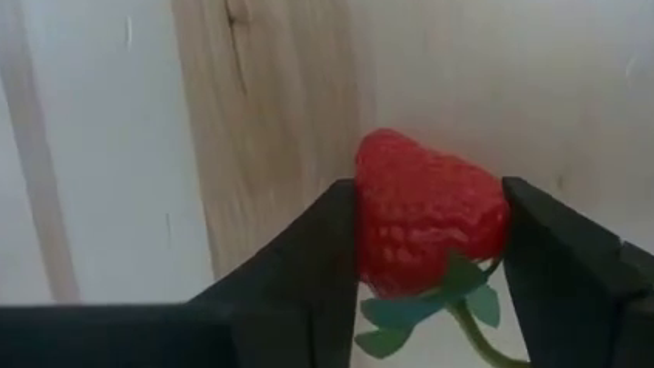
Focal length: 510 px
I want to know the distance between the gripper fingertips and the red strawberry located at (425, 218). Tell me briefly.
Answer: The Euclidean distance from the gripper fingertips to the red strawberry located at (425, 218) is 22mm.
